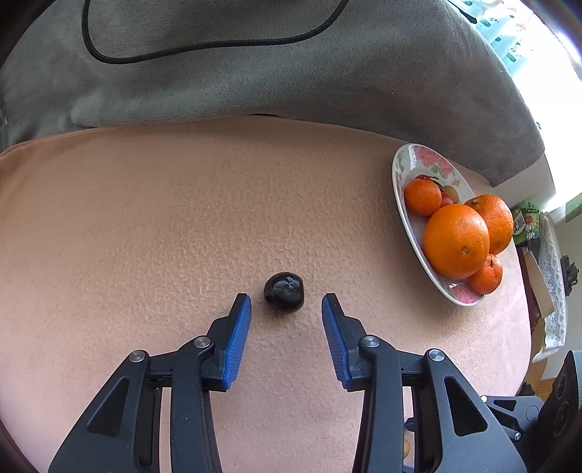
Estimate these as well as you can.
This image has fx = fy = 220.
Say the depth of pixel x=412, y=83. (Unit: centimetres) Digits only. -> 13.4
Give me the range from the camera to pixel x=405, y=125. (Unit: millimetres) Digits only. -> 193
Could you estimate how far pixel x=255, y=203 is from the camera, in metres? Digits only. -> 0.144
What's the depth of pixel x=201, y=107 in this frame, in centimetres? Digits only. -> 14.7
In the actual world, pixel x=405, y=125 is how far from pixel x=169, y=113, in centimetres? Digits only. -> 23.2
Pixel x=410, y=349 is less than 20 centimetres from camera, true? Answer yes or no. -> Yes
